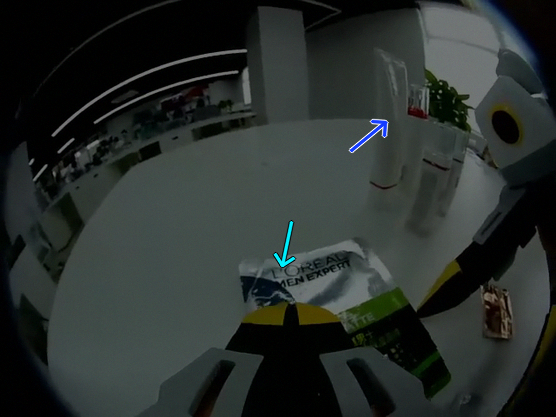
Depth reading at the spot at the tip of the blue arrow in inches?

5.9 inches

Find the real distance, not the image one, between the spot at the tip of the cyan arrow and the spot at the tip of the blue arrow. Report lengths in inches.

6.8 inches

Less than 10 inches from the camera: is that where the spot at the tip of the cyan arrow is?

yes

